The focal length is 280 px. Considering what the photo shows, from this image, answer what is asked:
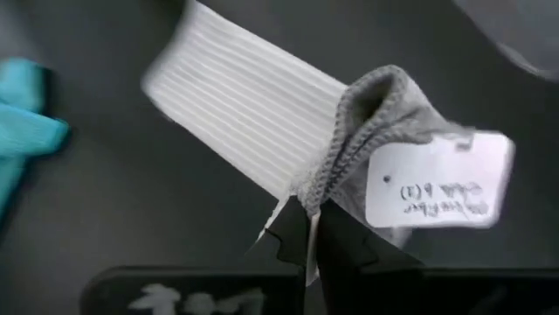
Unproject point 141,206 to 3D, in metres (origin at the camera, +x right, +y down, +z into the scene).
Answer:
(-0.124, 0.042, 0.246)

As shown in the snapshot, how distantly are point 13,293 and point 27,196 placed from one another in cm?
9.1

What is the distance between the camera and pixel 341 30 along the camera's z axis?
0.225 meters

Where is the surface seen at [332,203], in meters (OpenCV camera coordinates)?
(0.017, 0.015, 0.097)

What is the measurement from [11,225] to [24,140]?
0.292 ft

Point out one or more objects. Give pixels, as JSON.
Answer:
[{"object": "white tag", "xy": [437, 189]}]

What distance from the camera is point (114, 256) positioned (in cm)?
24.6

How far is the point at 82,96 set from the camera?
27.9 cm

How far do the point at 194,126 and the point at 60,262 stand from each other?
0.590ft

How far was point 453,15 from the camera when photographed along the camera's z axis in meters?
0.206

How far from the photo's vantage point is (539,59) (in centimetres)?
18.9

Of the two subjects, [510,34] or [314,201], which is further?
[510,34]

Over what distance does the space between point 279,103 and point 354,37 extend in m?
0.078

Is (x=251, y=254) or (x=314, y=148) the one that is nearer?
(x=251, y=254)

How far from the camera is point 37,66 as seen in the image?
288 mm

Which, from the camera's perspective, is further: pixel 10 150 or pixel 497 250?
pixel 10 150

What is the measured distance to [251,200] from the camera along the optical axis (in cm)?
22.3

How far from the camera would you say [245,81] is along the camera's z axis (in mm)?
236
